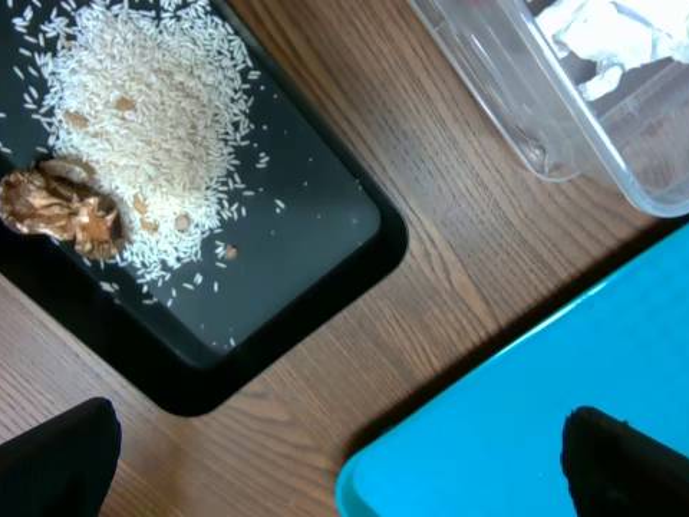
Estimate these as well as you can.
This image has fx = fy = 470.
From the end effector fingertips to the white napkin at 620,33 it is 239 mm.
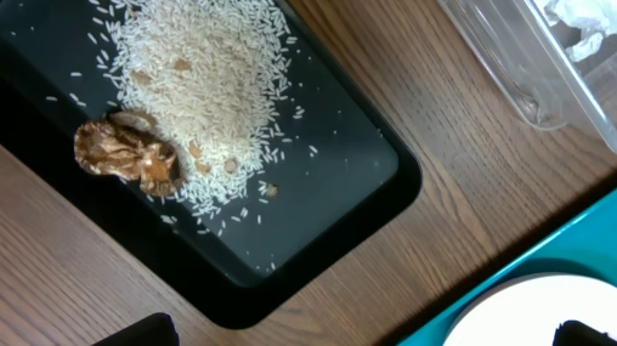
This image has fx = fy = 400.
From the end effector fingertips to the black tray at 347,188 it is 205 mm.
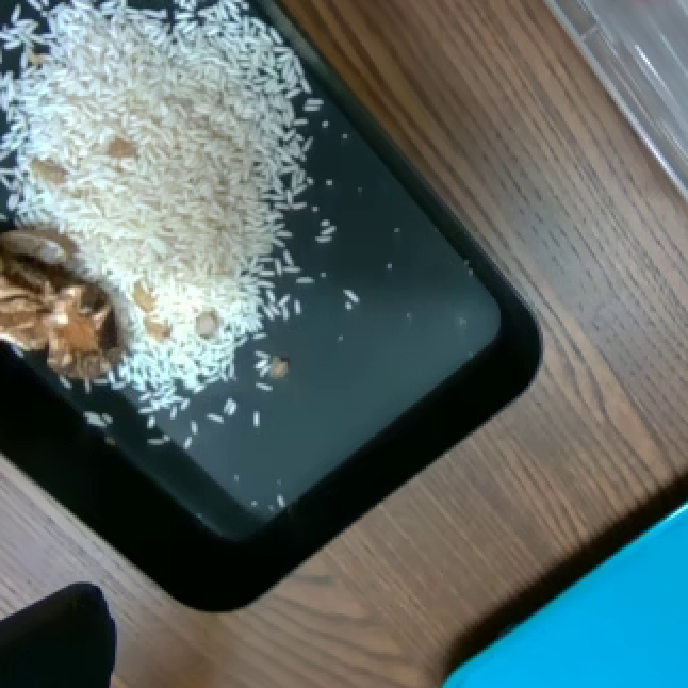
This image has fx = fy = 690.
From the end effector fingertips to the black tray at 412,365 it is 205 mm.
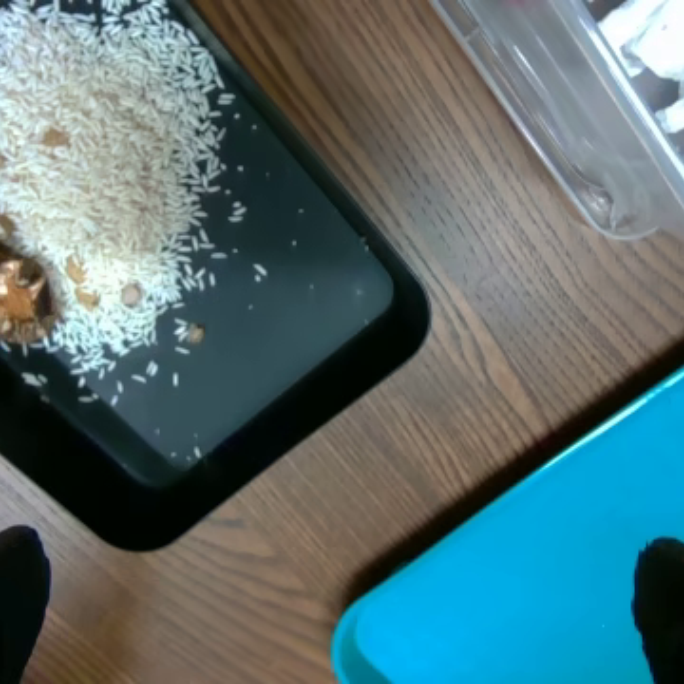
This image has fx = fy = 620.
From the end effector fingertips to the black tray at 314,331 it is 205 mm.
